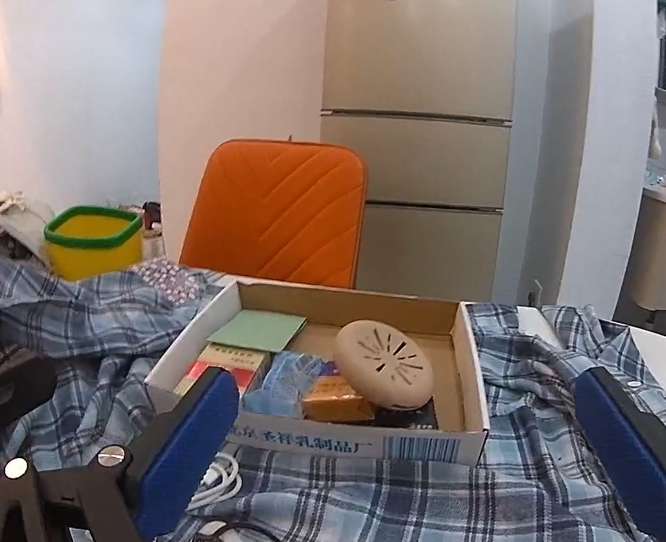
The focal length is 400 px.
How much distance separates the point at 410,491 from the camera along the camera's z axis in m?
0.226

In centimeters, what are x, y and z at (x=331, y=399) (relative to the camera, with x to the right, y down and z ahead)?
(-0.3, 9.0, 27.3)

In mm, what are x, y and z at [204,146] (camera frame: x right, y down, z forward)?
(-588, -538, 1674)

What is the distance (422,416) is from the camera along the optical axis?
10.31 inches

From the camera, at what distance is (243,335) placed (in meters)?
0.356

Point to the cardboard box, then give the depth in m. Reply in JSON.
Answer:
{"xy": [355, 443], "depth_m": 0.239}

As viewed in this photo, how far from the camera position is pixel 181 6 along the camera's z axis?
145.7 cm

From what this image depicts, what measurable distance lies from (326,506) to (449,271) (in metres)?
0.985

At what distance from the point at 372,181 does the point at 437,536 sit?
3.193 ft

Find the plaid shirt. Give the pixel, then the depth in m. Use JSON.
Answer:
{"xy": [407, 538], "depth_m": 0.193}

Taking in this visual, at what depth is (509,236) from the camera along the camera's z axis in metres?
1.556

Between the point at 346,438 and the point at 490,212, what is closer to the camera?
the point at 346,438

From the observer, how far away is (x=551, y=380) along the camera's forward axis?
0.960ft

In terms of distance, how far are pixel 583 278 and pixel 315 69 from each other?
1263 mm

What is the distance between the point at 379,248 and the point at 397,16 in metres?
0.651

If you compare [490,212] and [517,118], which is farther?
[517,118]

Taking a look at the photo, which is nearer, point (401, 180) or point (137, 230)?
point (137, 230)

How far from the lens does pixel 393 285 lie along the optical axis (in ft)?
3.861

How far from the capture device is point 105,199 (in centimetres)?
285.2
